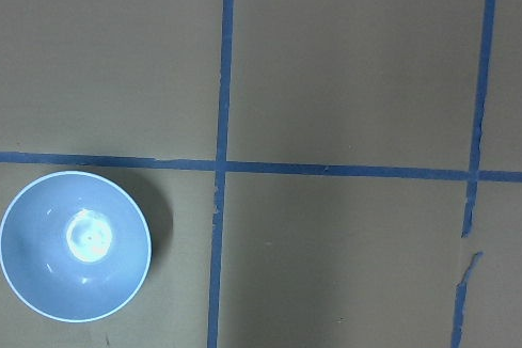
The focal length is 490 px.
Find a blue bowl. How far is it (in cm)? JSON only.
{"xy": [73, 235], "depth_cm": 48.8}
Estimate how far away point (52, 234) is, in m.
0.484
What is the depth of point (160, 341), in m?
0.503
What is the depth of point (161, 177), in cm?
48.5
